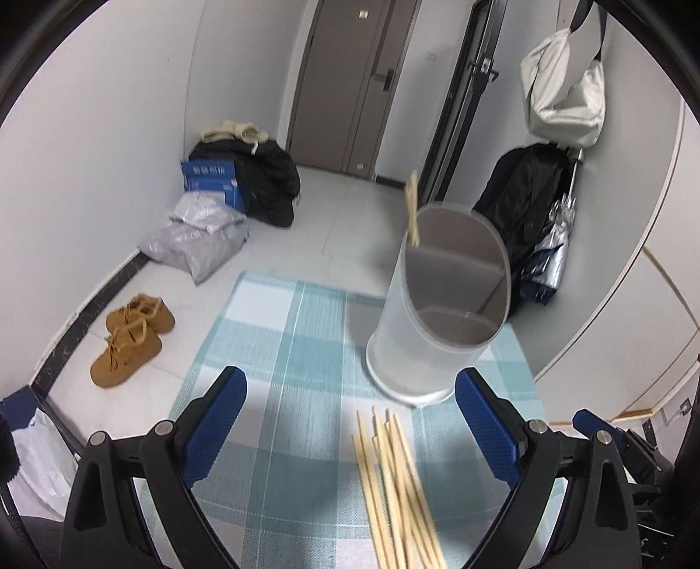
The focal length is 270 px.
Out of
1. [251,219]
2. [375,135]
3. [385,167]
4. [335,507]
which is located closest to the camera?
[335,507]

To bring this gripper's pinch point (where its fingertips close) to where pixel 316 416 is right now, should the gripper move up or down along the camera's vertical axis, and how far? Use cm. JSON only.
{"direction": "down", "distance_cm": 7.5}

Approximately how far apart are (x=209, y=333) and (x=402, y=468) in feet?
0.801

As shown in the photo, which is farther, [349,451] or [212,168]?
[212,168]

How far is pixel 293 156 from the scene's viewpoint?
227.5 centimetres

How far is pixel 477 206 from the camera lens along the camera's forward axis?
2.008 feet

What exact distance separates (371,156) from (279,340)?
7.686 ft

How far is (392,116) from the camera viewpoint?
6.291ft

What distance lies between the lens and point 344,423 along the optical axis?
23.6cm

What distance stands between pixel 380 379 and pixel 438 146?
209.1 cm

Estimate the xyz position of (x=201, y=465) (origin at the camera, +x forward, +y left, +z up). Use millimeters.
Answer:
(62, 45, -51)

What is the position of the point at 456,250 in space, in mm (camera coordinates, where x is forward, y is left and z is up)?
(247, -104, 47)

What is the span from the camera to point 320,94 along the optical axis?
1856mm

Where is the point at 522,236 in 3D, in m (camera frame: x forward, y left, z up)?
(0.439, -0.338, 0.122)

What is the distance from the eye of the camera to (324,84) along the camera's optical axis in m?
1.788

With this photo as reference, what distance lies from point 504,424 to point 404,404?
0.209 meters

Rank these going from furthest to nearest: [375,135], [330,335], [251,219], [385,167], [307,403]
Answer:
[385,167]
[375,135]
[251,219]
[330,335]
[307,403]

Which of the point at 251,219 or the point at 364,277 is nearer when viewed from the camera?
the point at 364,277

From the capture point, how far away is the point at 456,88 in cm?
143.2

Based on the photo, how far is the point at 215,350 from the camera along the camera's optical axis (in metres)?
0.259

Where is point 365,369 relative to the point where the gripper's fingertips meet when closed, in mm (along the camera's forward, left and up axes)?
(160, -17, -43)

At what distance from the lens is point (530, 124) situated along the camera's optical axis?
33.2 cm

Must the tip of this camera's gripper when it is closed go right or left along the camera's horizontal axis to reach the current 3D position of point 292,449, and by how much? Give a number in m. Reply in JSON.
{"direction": "left", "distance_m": 0.050}

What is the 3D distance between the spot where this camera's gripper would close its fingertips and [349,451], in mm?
132

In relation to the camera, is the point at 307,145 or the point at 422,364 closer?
the point at 422,364

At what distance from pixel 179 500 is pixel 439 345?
19.4cm

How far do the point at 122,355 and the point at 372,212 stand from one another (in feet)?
5.286
